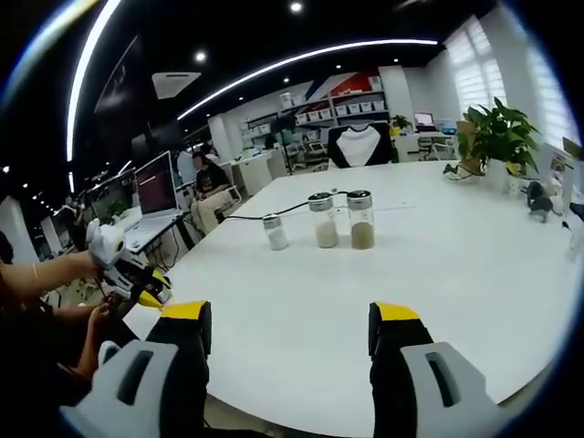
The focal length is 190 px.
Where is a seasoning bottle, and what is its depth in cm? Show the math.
Location: (321, 205)
Endpoints: (319, 192), (327, 247)
Size in the image = √((327 - 319)² + (247 - 192)²) = 56 px
Real size ≈ 13.2 cm
Depth = focal length × real size / size in the image = 190 × 13.2 / 56 = 44.8 cm
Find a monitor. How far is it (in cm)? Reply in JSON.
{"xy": [155, 180], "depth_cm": 65.1}
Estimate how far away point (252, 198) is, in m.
1.000
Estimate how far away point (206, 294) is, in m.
0.392
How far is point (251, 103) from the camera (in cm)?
496.2
